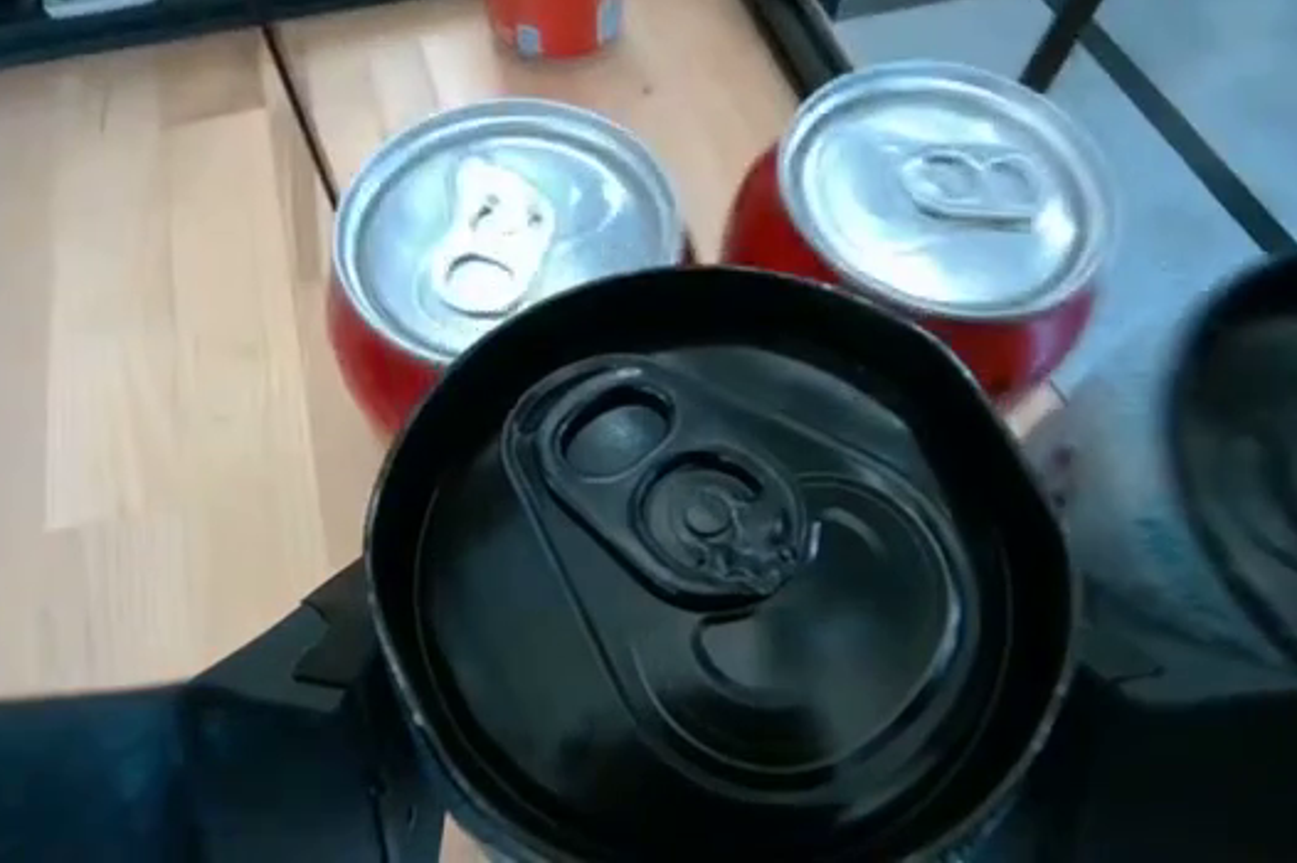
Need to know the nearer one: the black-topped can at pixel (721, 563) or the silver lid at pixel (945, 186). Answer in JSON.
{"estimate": "black-topped can"}

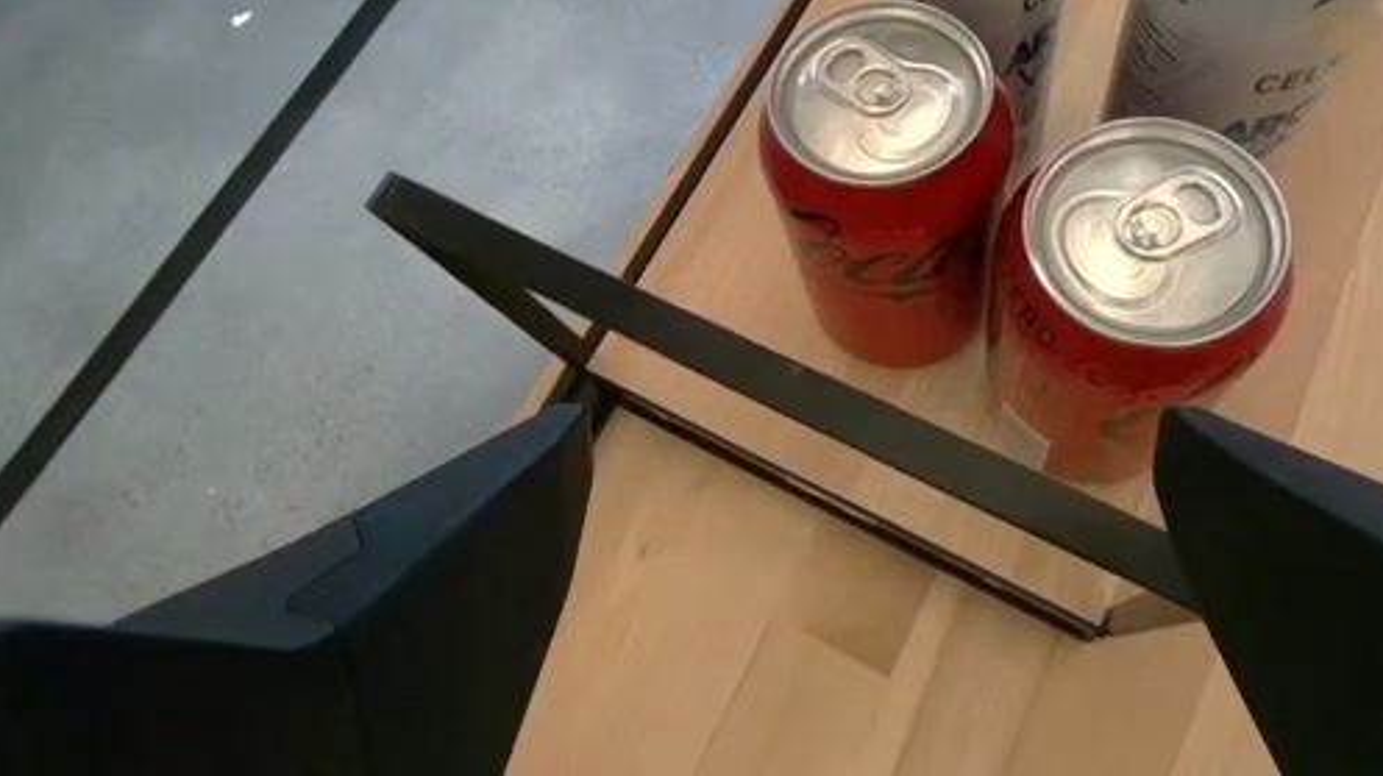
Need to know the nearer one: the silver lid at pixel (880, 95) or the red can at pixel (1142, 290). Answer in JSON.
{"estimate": "red can"}

